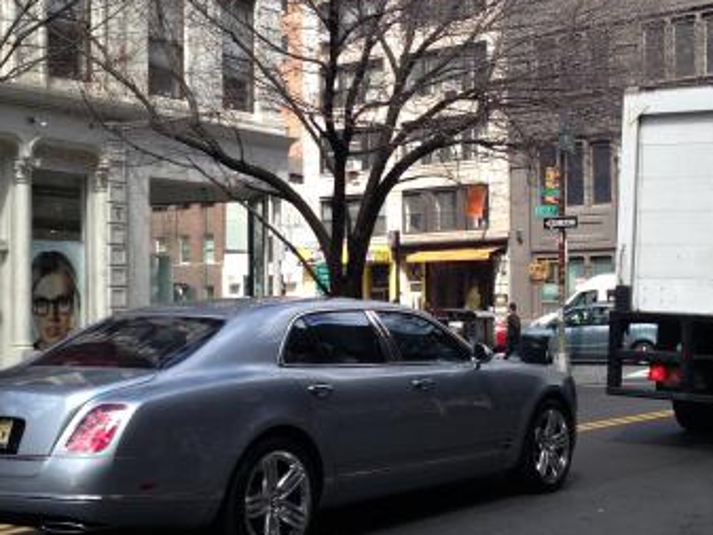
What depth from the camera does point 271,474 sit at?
6578mm

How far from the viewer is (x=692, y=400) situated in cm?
1159

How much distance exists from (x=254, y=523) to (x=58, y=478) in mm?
1229

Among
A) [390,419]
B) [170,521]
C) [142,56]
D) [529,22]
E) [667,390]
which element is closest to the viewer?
[170,521]

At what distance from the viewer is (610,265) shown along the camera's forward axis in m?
41.7

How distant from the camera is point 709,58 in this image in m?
41.0

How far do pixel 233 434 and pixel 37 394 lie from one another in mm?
1086

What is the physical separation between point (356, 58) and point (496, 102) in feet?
16.7

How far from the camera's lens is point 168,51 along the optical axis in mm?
18020

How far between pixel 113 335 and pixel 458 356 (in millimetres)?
2630

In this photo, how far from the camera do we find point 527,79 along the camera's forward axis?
55.2 feet

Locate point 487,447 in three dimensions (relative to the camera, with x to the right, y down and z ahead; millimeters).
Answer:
(970, 1330, 8422)

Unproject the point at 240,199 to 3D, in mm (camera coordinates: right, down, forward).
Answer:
(-2206, -1283, 21616)

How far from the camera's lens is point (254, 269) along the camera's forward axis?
27.2 metres

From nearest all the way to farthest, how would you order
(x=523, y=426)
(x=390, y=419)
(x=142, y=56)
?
1. (x=390, y=419)
2. (x=523, y=426)
3. (x=142, y=56)

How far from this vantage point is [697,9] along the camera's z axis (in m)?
39.8

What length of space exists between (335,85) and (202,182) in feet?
19.9

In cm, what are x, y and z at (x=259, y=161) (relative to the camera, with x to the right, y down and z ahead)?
(-211, -229, 2469)

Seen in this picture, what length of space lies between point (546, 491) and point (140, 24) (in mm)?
12454

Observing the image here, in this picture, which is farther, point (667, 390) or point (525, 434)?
point (667, 390)

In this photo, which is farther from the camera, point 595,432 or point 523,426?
point 595,432

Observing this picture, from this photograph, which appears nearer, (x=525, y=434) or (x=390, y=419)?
(x=390, y=419)

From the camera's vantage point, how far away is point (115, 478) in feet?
19.2
